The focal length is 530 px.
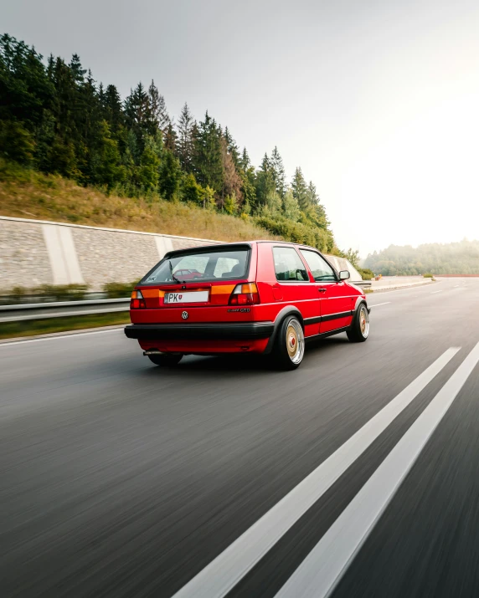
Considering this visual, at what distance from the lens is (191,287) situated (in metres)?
6.35

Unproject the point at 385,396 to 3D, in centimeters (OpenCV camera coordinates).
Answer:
(141, 94, 507)

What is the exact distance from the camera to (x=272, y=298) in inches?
251

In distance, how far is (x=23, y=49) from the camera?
56062 millimetres

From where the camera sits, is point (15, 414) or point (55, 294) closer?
point (15, 414)

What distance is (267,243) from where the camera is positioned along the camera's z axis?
22.3 ft

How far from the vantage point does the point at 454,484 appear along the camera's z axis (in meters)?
2.91

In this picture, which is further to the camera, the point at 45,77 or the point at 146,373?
the point at 45,77

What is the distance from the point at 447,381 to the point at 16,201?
27.1 metres

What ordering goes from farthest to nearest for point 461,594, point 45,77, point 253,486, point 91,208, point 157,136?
1. point 157,136
2. point 45,77
3. point 91,208
4. point 253,486
5. point 461,594

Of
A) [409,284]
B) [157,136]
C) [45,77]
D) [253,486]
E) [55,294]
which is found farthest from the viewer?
[157,136]

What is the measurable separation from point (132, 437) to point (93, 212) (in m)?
29.0

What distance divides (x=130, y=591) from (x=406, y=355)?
6441 millimetres

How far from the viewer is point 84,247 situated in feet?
69.9

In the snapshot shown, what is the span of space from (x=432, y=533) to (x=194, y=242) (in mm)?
27045

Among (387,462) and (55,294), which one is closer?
(387,462)

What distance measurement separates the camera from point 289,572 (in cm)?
202

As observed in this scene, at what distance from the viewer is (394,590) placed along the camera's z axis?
1897 mm

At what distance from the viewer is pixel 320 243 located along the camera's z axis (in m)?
65.6

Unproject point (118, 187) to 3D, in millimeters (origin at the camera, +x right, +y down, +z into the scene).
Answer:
(-9841, -9058, 42781)

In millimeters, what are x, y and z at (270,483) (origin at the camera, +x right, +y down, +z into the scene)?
(173, 1044, 2980)

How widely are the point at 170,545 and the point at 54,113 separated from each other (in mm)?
65125

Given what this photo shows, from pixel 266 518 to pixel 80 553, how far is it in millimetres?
852
